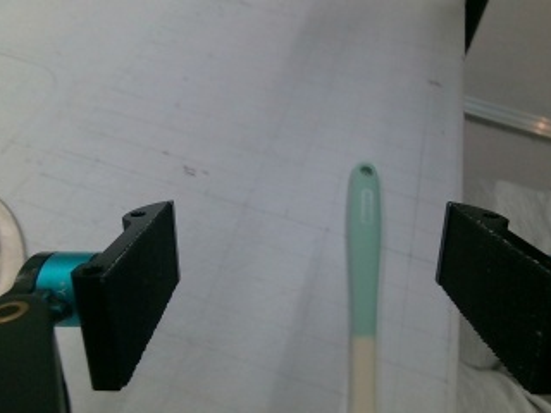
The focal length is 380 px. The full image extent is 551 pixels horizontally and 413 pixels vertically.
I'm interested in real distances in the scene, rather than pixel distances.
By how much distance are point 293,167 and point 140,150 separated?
3.76 inches

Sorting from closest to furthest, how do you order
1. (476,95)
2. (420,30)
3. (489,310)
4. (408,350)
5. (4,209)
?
(489,310) < (408,350) < (4,209) < (420,30) < (476,95)

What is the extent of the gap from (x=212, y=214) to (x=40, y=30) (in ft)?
0.71

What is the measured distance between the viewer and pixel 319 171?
0.23m

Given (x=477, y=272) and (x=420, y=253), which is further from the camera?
(x=420, y=253)

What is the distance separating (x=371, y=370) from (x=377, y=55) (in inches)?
9.37

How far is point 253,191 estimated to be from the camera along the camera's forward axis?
22.1 cm

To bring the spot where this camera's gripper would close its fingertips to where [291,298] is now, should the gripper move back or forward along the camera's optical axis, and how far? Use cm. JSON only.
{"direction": "forward", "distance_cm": 7.5}

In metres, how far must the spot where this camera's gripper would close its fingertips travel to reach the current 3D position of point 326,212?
0.11

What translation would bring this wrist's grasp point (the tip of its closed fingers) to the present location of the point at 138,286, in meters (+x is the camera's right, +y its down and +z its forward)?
(-0.038, 0.010, -0.034)

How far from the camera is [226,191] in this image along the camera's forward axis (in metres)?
0.22

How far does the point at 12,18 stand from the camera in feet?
0.96

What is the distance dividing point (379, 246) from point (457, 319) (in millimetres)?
52

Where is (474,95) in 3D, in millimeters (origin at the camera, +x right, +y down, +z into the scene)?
(582, -326, 1094)

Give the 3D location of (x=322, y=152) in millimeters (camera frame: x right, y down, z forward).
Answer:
(30, -35, 241)

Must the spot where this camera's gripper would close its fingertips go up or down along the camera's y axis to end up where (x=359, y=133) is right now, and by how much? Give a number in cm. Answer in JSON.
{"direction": "up", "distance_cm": 5.7}

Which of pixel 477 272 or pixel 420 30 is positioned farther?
pixel 420 30

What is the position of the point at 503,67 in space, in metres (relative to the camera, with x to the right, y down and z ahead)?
(0.616, -0.374, 1.007)

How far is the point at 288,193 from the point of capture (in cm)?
22.2

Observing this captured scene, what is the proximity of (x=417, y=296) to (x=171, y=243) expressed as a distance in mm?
144

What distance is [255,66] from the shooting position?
0.925 ft

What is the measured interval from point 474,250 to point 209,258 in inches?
5.29

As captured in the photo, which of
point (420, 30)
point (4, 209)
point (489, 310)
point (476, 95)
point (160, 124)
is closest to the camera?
point (489, 310)

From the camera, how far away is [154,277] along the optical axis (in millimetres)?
87

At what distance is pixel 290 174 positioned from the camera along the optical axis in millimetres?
230

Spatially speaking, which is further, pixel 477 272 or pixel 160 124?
pixel 160 124

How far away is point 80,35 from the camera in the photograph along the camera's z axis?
0.29 m
